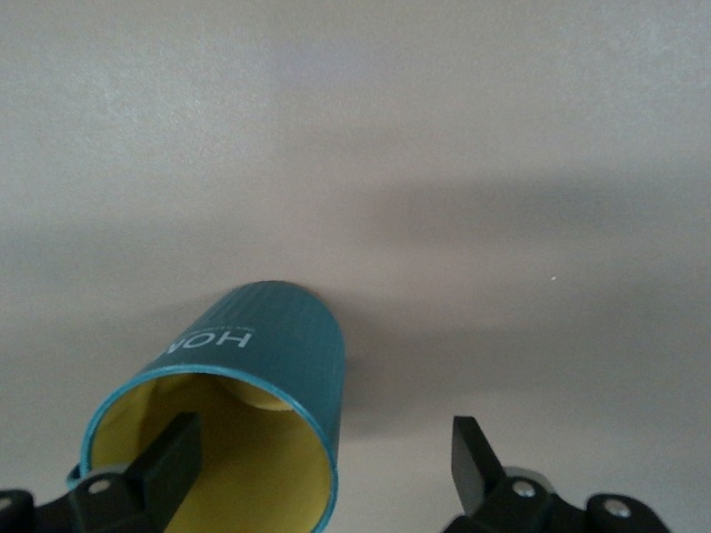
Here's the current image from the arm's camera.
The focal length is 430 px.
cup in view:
Yep
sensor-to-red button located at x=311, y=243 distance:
Can't see any red button
